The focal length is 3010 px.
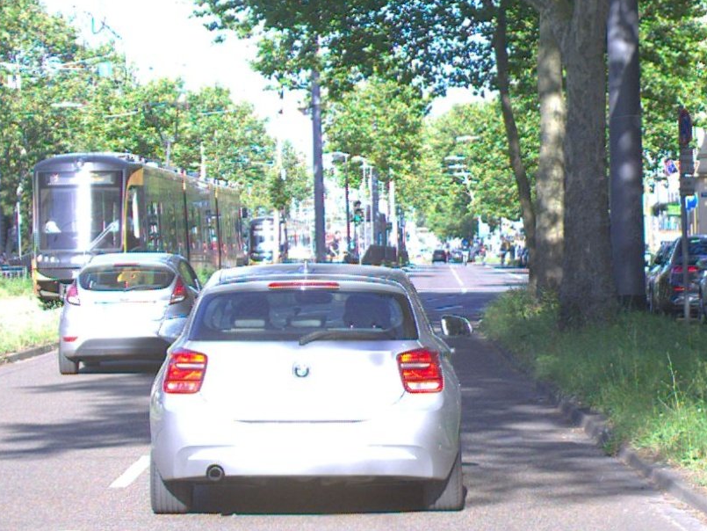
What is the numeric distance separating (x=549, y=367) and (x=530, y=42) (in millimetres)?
30386

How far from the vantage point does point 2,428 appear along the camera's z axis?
25000 millimetres

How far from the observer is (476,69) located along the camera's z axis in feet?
229

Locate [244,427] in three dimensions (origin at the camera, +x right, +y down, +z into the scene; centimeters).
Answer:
(-57, 85, 1589)

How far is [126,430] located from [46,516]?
305 inches

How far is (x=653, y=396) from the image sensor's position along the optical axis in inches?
956

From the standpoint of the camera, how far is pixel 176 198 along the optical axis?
69539 mm

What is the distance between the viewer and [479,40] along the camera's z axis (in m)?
69.2

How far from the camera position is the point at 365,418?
15.9 m

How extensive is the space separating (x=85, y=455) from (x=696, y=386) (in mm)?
5667

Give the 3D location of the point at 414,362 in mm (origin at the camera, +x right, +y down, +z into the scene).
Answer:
(322, 512, 15994)

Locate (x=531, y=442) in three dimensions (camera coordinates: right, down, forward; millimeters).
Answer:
(1386, 1367, 23330)

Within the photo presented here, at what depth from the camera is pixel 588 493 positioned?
18297 mm

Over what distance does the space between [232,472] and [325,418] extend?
2.04ft

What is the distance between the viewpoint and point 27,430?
25.0m

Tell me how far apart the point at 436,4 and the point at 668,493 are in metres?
45.0

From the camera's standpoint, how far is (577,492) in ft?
60.7
